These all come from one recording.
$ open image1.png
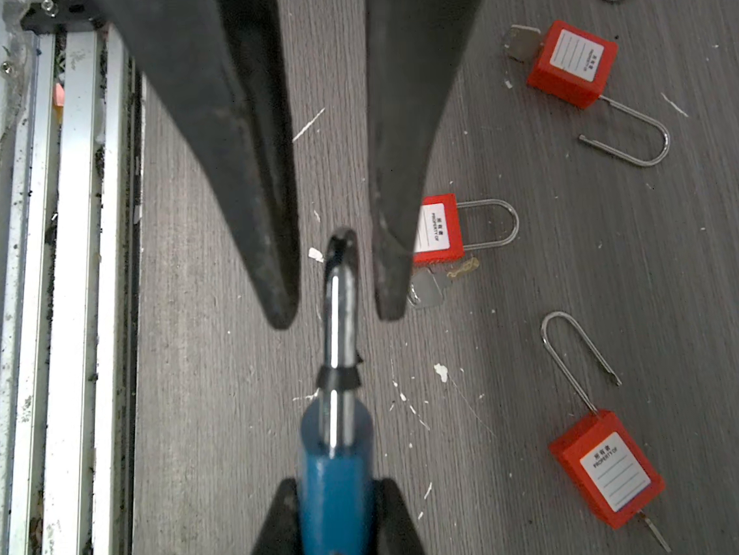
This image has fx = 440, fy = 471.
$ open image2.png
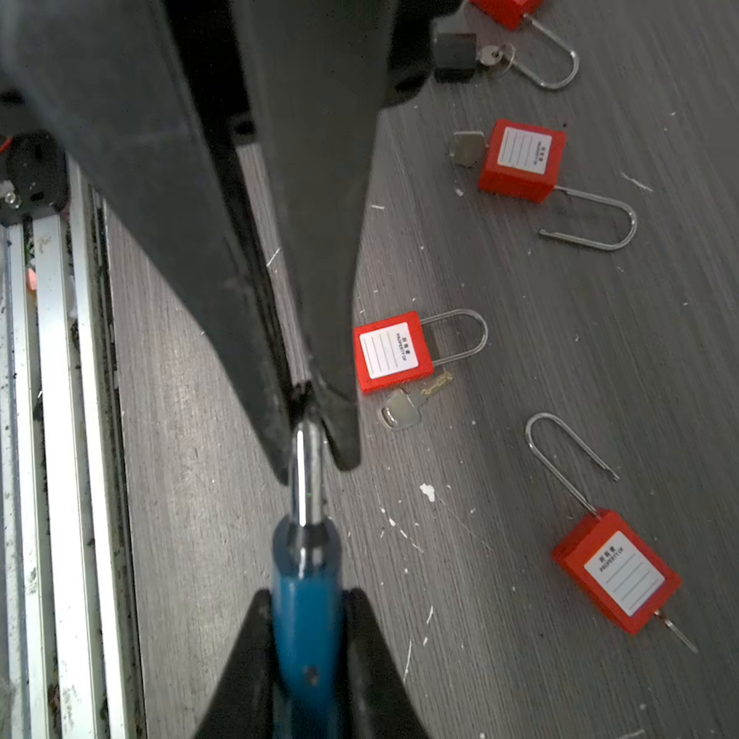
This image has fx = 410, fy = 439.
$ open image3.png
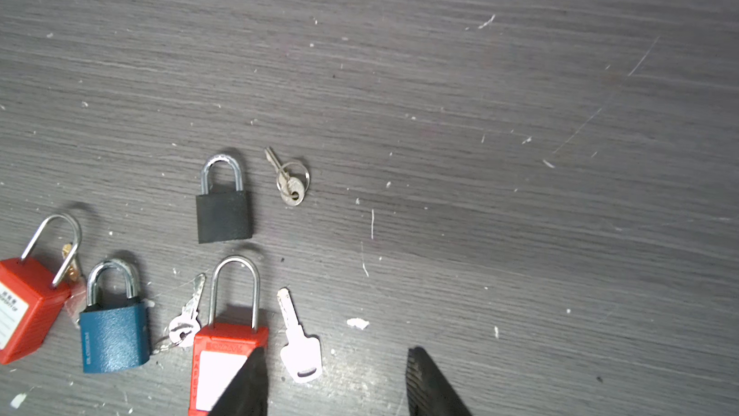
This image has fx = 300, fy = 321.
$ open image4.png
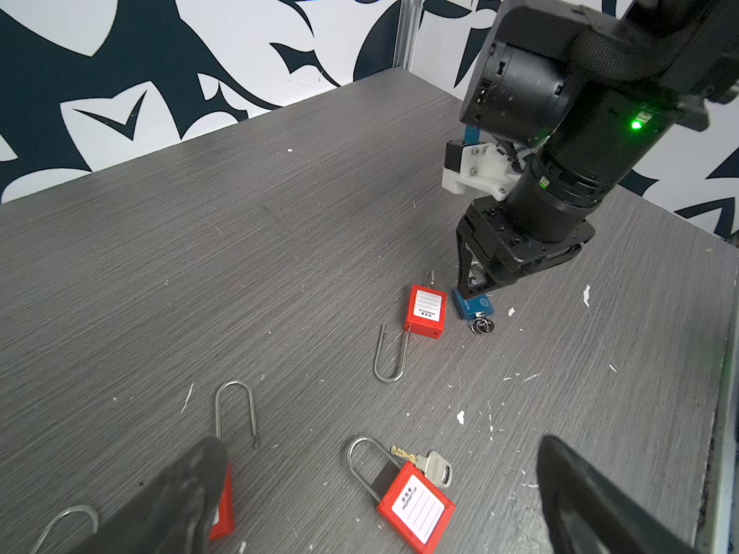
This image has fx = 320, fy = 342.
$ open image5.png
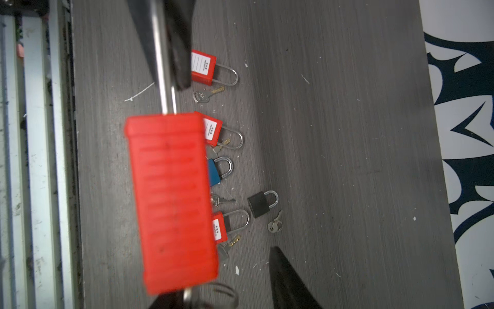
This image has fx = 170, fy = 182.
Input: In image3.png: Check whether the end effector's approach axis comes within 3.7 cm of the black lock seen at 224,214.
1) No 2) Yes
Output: 1
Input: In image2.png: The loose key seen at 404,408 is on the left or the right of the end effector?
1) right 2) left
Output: 1
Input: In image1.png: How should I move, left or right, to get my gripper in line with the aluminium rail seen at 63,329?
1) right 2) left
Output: 2
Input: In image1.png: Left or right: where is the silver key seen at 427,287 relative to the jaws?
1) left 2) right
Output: 2
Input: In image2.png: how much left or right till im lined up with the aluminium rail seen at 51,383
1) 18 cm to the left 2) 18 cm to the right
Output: 1
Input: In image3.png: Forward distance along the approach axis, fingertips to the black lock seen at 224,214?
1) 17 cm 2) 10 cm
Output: 2
